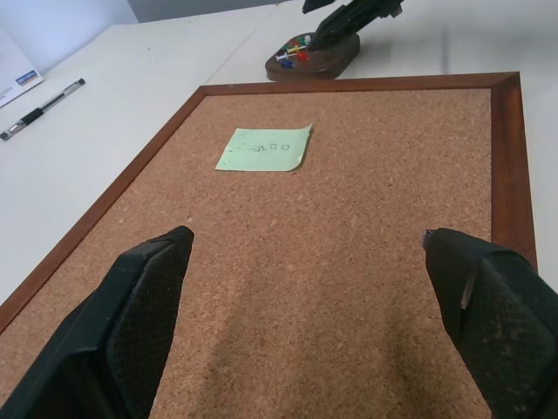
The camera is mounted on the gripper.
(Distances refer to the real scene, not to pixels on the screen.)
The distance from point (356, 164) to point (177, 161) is 14.9 cm.
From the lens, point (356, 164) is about 23.2 cm away.
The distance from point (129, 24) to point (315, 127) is 73.1 cm.
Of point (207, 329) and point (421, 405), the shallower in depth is point (421, 405).
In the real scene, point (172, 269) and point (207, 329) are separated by 9.9 cm, point to point.
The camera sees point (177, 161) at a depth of 28.8 cm.
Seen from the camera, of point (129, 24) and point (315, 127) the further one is point (129, 24).
